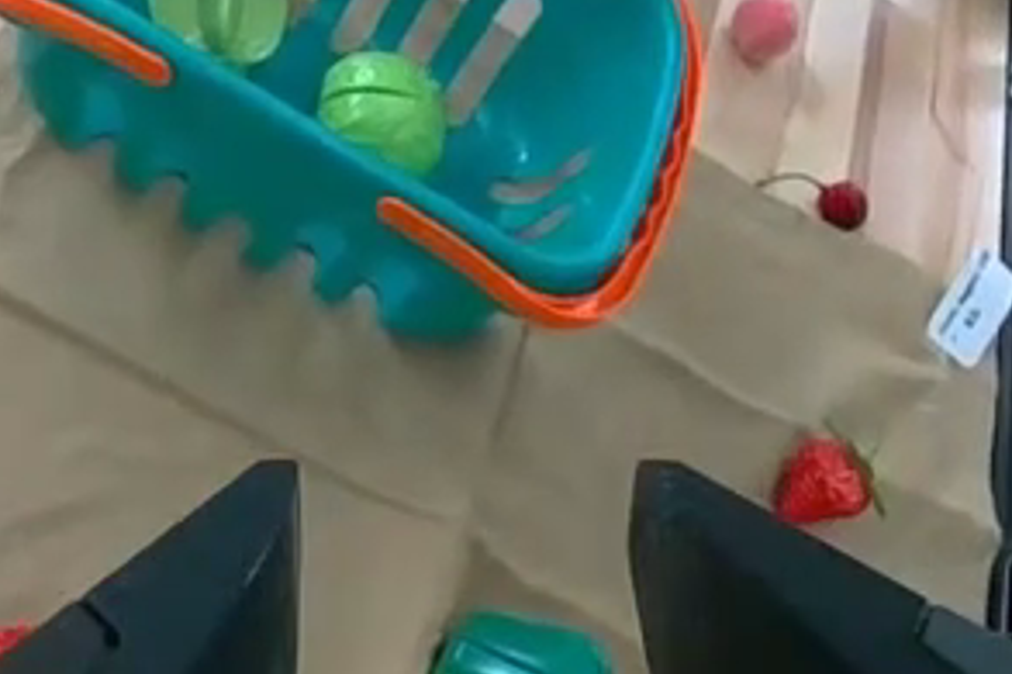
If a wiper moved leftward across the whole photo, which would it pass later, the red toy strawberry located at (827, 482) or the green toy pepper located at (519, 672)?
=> the green toy pepper
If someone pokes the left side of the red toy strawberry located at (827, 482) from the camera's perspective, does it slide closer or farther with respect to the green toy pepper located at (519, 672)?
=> farther
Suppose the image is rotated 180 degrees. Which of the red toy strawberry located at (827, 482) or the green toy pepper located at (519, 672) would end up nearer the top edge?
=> the green toy pepper
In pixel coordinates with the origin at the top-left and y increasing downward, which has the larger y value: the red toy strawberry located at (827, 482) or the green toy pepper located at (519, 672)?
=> the green toy pepper
